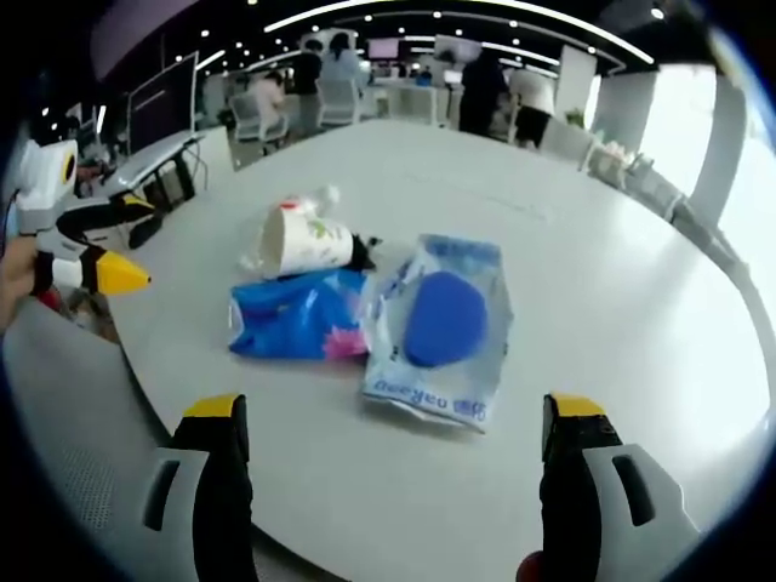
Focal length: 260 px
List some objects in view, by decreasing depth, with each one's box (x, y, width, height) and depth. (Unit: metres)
white office chair: [316, 80, 47, 47], 1.916 m
white office chair: [229, 92, 60, 52], 1.890 m
white office chair: [388, 86, 52, 39], 1.854 m
white office chair: [538, 116, 57, 55], 1.451 m
blue oval object: [404, 272, 83, 95], 0.231 m
white paper cup: [261, 209, 92, 70], 0.214 m
blue plastic packet: [229, 269, 138, 91], 0.204 m
blue and white package: [363, 235, 151, 198], 0.183 m

